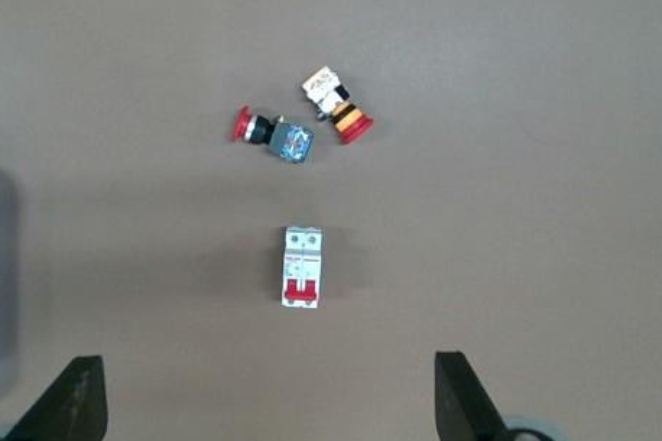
the white breaker at pixel 304,268 actual length (inches): 3.0
the white breaker at pixel 304,268 real width (inches): 1.5
